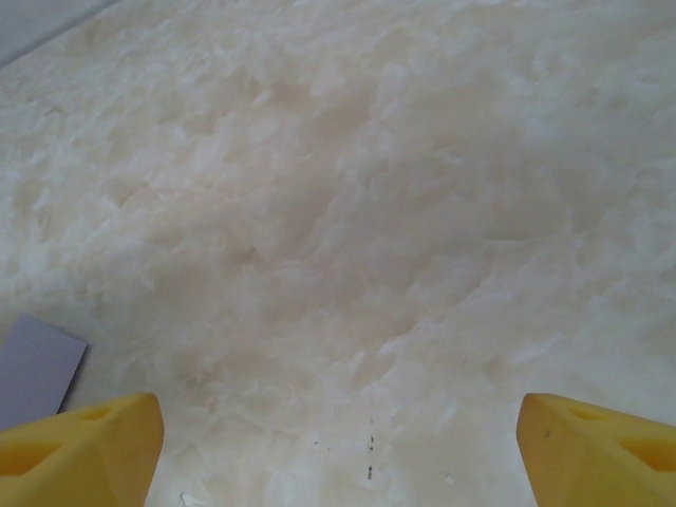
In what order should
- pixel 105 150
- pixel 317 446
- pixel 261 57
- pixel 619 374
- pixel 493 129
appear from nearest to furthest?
pixel 619 374, pixel 317 446, pixel 493 129, pixel 261 57, pixel 105 150

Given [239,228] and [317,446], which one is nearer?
[317,446]

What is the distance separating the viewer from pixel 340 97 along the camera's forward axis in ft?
0.980

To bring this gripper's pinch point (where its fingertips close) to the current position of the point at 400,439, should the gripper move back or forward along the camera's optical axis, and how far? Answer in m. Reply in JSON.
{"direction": "forward", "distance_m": 0.122}

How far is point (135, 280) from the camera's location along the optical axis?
1.031 ft

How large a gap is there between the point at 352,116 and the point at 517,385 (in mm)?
199

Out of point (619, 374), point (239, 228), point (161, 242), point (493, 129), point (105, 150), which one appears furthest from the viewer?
point (105, 150)

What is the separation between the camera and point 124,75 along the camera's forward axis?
1.318ft

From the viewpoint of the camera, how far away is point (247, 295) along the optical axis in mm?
275

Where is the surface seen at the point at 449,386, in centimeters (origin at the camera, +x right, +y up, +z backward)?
(5.8, -6.6, -21.5)

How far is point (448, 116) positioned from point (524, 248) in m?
0.099

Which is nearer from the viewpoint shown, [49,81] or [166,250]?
[166,250]

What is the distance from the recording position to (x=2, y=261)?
380 millimetres

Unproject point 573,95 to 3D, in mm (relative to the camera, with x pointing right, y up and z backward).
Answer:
(137, 94, -239)

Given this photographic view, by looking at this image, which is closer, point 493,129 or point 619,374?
point 619,374

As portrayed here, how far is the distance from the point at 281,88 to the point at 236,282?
0.156 metres

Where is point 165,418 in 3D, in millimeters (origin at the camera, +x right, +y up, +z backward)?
(-112, -105, -268)

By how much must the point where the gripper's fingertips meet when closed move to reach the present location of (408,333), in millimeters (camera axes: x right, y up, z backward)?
(38, -6, -137)

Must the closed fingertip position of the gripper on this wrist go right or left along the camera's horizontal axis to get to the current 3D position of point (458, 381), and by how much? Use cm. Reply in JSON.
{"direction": "right", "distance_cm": 6.2}

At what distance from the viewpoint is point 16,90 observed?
46.6 centimetres

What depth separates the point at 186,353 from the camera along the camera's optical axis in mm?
278

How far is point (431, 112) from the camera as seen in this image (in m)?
0.269

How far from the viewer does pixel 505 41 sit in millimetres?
266

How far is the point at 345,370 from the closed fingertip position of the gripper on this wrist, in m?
0.146

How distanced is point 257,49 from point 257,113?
6.7 centimetres

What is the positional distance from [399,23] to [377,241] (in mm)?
168

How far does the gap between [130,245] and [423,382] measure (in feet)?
0.813
